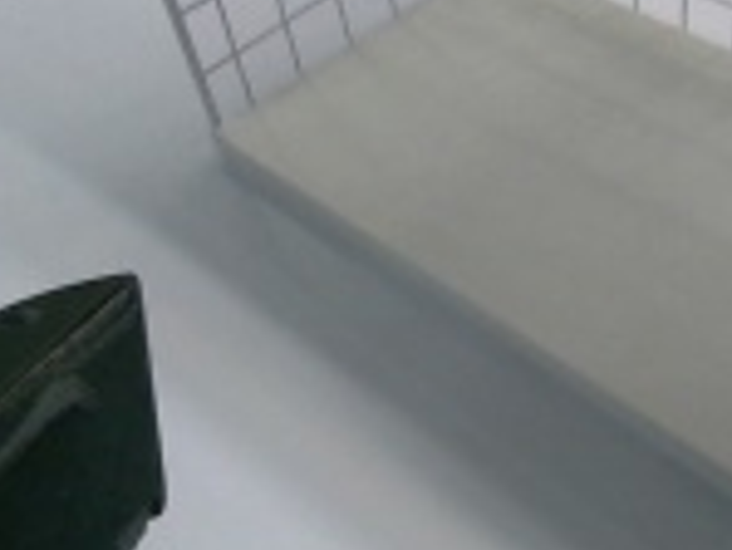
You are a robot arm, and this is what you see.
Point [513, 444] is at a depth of 12.1 inches.
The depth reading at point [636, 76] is 15.2 inches.
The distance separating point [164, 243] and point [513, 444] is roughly 6.1 inches.
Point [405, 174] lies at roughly 14.7 inches from the camera.
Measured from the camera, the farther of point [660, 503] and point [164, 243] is point [164, 243].
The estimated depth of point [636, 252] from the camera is 12.8 inches.
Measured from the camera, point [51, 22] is 20.3 inches away.
